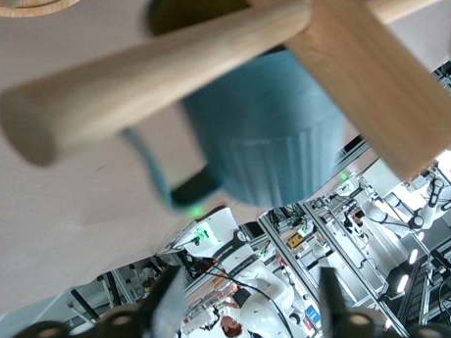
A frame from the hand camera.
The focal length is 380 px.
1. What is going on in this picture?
A tilted close-up shows a blue mug beside light wooden pieces on a pale surface, with white robot arms and metal framing in a busy lab behind.
2. left or right of the gripper, the rack at (x=350, y=45)? Reply in plain English.
Right, that's it.
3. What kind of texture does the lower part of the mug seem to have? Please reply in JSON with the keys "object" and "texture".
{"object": "mug", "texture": "fine vertical ridges"}
4. Tell me whether the hand should shift up or down, as the wrist camera sees it, to point at the rack at (x=350, y=45). Reply in plain English.
Up from the camera's view.
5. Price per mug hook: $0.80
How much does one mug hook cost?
One mug hook costs $0.80.
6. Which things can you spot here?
I can spot a blue mug, a wooden rod and bar, robot arms, metal frames, cables, bright lights and dark gripper parts.
